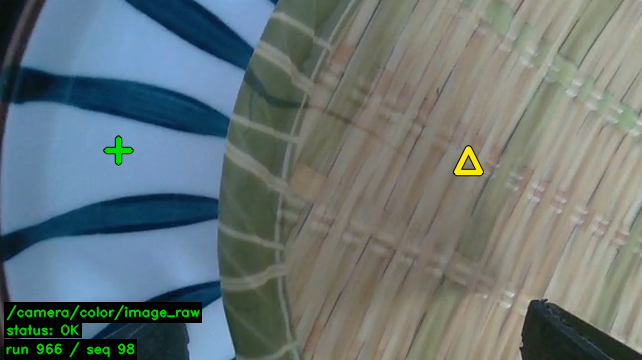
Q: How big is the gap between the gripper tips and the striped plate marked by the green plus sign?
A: 6.3cm
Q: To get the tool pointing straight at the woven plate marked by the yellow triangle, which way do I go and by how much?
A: 2.6cm right, 3.3cm up
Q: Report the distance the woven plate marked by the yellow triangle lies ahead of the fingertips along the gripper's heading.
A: 1.9cm
